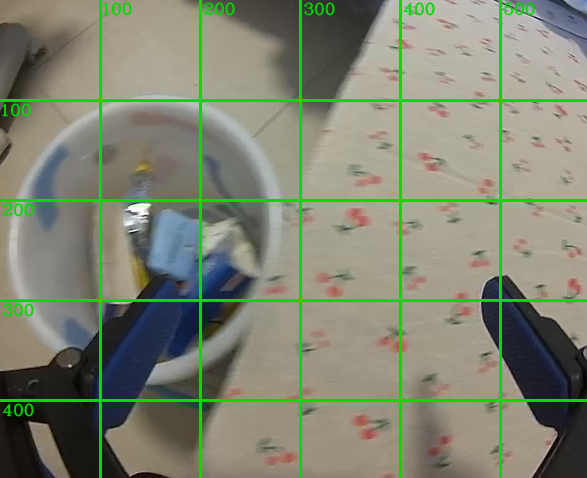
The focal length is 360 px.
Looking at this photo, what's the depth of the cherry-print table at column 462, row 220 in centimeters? roughly 19.5cm
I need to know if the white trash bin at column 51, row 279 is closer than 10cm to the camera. no
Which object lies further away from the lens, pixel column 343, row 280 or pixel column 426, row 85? pixel column 426, row 85
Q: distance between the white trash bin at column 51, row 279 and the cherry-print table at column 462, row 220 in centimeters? roughly 27.5cm
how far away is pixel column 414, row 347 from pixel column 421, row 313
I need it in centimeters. roughly 1.8cm
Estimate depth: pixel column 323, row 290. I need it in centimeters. roughly 18.1cm
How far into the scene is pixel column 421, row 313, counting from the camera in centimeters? roughly 17.7cm
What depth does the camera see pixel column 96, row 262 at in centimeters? roughly 23.2cm
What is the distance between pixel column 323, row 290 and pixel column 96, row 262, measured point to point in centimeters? roughly 16.3cm
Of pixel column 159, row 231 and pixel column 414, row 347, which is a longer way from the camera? pixel column 159, row 231
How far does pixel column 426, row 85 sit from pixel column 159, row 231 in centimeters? roughly 22.6cm
